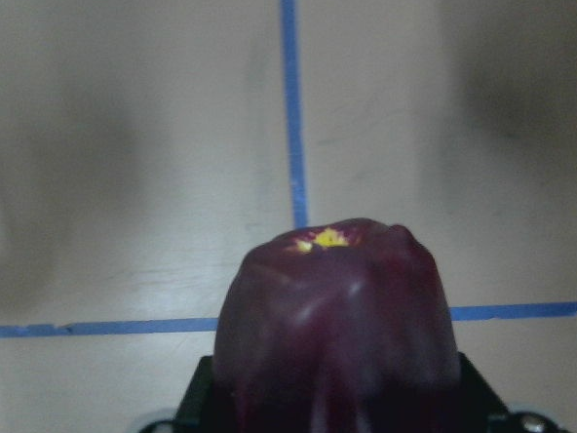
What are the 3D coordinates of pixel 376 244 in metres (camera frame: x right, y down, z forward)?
(0.028, 0.009, 0.146)

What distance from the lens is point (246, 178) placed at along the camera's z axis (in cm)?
29.7

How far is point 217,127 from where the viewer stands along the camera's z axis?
292 mm

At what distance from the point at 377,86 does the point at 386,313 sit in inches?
7.15

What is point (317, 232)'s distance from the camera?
0.151 meters

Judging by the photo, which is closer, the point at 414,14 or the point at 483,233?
the point at 414,14

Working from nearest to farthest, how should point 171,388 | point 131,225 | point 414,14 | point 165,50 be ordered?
point 414,14 < point 165,50 < point 131,225 < point 171,388

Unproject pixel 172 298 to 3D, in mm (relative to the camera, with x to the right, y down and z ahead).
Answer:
(-82, 58, 323)

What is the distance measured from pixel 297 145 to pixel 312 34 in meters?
0.067

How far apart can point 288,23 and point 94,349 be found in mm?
267

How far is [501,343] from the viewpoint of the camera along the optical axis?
300 mm

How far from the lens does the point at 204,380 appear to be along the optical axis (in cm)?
13.5

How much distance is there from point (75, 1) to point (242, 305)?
251 millimetres

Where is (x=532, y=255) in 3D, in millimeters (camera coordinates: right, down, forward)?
(155, 24, 285)

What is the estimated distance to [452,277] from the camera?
11.59 inches

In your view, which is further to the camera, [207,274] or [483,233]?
[207,274]

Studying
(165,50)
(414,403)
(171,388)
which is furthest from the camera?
(171,388)

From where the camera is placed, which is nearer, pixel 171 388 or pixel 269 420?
pixel 269 420

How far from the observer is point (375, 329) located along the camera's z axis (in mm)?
128

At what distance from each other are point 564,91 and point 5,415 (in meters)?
0.462

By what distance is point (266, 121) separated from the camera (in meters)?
0.288

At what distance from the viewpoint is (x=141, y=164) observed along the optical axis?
30.4 centimetres

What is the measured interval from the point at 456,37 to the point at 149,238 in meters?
0.235
